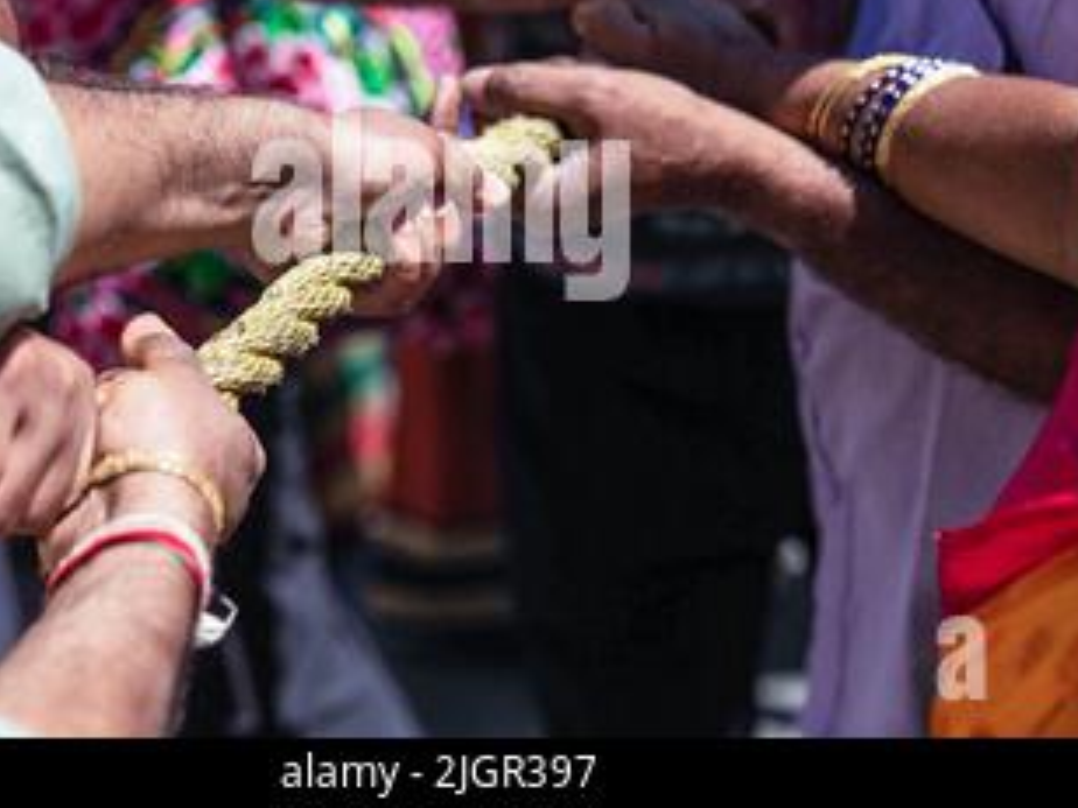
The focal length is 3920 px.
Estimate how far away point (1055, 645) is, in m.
2.05
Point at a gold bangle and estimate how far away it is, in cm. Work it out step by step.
Pixel: (169, 470)
Endpoints: (99, 459), (225, 501)
Span in pixels = √((225 − 99)² + (501 − 459)²) = 133 px
Real span ≈ 6.7 cm
Depth = focal length × real span ÷ span in pixels = 3920 × 6.7 ÷ 133 = 197.5 cm
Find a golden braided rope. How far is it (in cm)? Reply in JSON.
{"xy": [229, 348], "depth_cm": 212.4}
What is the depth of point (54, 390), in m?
1.95
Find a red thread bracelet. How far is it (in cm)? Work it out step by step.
Pixel: (131, 536)
Endpoints: (54, 568), (194, 554)
Span in pixels = √((194 − 54)² + (568 − 554)²) = 141 px
Real span ≈ 6.9 cm
Depth = focal length × real span ÷ span in pixels = 3920 × 6.9 ÷ 141 = 191.8 cm
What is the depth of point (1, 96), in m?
1.88
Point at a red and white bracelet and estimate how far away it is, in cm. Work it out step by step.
Pixel: (173, 547)
Endpoints: (85, 536), (236, 610)
Span in pixels = √((236 − 85)² + (610 − 536)²) = 168 px
Real span ≈ 8.2 cm
Depth = focal length × real span ÷ span in pixels = 3920 × 8.2 ÷ 168 = 191.3 cm
